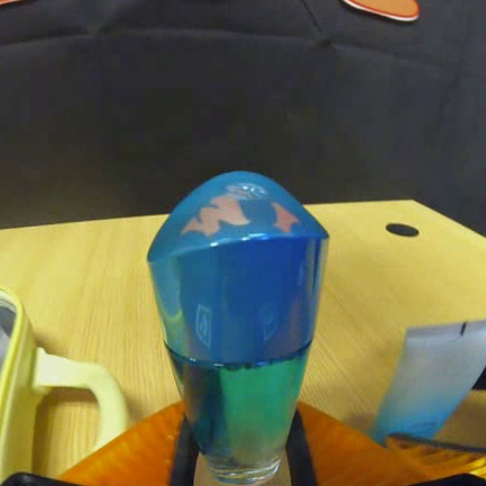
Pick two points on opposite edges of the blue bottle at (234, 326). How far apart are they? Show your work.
Actual span ≈ 3.7 cm
Opposite edges: (160, 314), (311, 340)
Apparent span = √((311 − 160)² + (340 − 314)²) = 153 px
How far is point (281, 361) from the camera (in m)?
0.083
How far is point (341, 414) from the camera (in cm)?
22.6
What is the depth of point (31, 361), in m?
0.217
